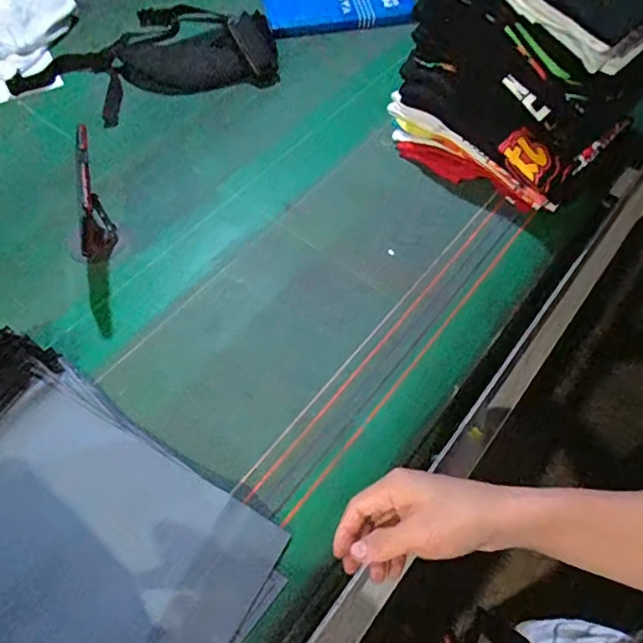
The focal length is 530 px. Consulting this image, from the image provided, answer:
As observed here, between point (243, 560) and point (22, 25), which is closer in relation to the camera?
point (243, 560)

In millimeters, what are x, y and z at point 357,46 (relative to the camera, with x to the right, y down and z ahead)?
(65, -497, 961)

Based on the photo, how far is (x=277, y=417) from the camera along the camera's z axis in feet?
2.038

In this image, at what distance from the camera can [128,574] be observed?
49.7 centimetres

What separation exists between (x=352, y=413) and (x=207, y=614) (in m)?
0.254

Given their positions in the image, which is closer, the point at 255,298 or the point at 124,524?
the point at 124,524

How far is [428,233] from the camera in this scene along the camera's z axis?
2.488ft

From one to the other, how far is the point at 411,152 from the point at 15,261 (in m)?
0.585

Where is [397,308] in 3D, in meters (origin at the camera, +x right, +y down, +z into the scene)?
(0.097, -0.017, 0.677)

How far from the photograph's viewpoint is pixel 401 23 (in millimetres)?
950

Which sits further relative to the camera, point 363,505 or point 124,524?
point 124,524

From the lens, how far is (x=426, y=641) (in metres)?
1.181

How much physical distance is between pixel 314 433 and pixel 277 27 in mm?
796

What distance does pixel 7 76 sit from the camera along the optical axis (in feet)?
2.944

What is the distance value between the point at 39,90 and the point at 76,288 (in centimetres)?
43.2

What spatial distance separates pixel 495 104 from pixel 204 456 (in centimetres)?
56.7

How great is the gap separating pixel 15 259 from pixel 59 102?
325mm

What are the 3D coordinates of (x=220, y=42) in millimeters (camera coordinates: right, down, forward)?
(-168, -465, 881)

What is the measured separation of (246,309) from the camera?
685 millimetres

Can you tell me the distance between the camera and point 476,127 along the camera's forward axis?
2.381 ft

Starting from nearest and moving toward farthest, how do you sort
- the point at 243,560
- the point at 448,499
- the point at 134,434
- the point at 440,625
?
the point at 448,499 → the point at 243,560 → the point at 134,434 → the point at 440,625

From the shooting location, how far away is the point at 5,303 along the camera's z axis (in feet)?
2.167

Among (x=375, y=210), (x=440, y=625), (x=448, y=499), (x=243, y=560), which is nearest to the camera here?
(x=448, y=499)
